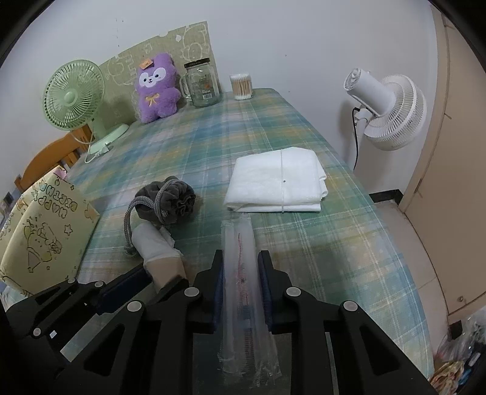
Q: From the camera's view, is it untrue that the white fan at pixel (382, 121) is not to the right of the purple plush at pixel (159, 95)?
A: yes
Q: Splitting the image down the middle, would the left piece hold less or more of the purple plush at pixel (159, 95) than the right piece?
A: more
